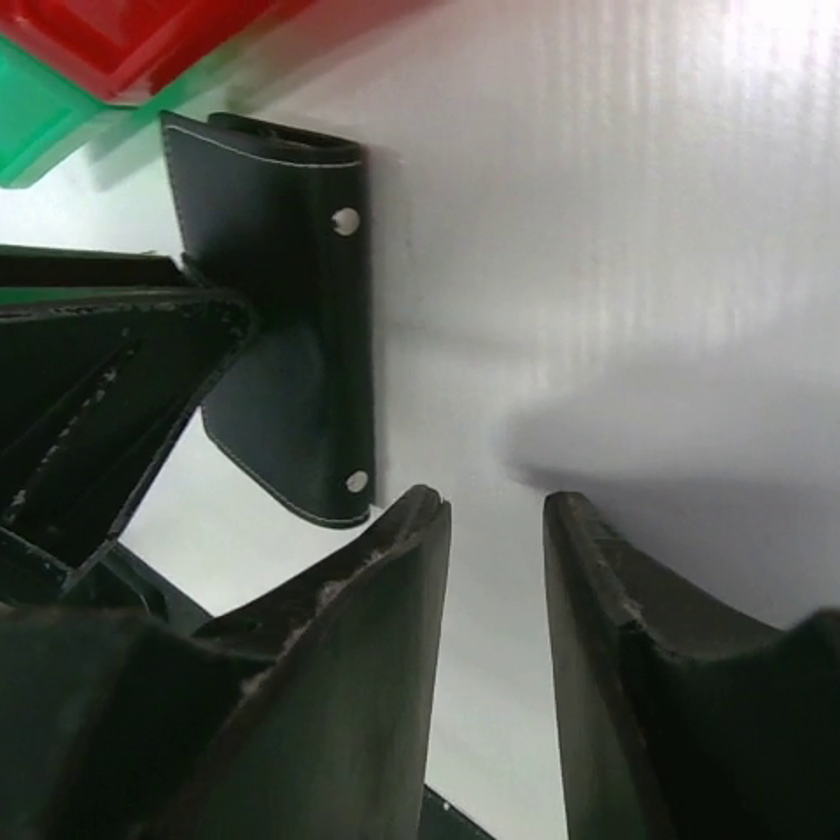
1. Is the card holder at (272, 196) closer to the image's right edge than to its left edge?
no
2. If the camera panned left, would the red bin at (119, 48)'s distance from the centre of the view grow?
no
